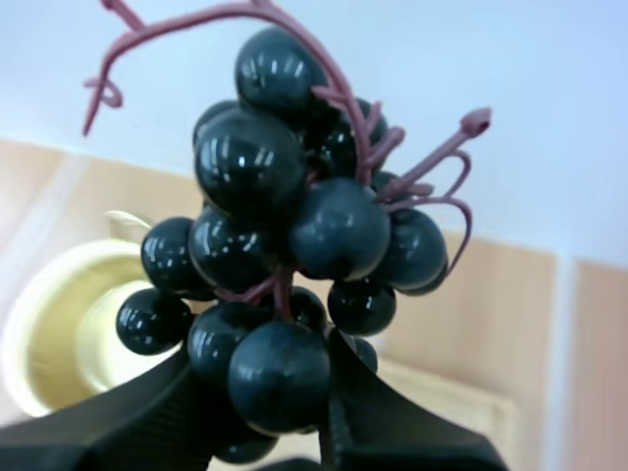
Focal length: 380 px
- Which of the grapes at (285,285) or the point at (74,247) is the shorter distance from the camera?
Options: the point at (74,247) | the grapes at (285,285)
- the grapes at (285,285)
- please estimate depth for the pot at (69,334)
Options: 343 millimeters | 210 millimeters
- 343 millimeters
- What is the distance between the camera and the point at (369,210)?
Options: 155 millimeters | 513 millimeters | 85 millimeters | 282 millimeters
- 85 millimeters
